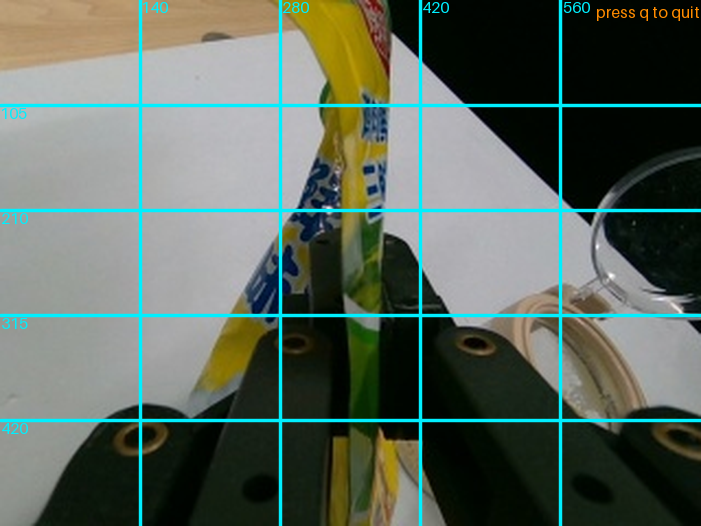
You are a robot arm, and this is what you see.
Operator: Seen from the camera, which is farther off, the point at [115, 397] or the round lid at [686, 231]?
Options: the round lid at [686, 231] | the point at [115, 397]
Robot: the round lid at [686, 231]
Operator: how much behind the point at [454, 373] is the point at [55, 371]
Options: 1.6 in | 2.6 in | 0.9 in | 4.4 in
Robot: 4.4 in
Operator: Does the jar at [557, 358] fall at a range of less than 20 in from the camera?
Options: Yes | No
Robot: Yes
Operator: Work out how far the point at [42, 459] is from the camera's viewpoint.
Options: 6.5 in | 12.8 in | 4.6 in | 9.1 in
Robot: 6.5 in
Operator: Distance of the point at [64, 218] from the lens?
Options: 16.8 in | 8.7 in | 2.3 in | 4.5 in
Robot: 8.7 in
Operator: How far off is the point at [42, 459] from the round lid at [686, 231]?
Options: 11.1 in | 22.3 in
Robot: 11.1 in
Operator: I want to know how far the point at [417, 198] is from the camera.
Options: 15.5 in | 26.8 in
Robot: 15.5 in
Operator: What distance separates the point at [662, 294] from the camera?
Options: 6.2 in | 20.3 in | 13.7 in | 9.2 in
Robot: 9.2 in
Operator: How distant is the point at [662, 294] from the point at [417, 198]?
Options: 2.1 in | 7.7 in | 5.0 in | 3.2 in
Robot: 7.7 in
